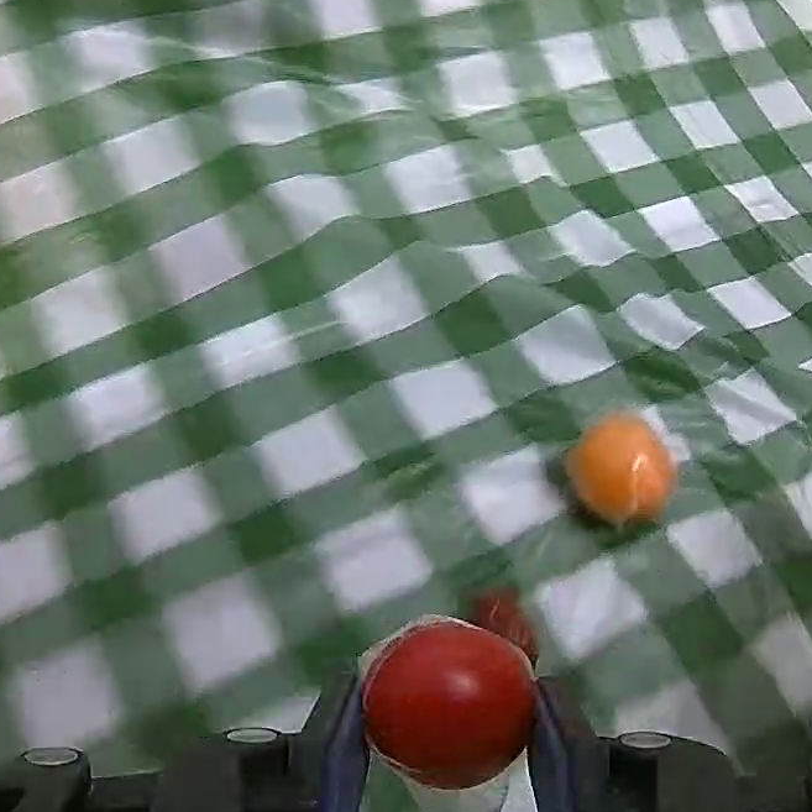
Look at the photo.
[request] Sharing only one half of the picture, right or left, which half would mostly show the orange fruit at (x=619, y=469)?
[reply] Right
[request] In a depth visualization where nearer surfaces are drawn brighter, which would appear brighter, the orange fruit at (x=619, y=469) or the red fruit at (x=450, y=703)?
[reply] The red fruit
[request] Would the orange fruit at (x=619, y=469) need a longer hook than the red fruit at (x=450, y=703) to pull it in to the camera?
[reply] Yes
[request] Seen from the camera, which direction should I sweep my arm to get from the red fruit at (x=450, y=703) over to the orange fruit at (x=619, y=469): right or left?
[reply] Right
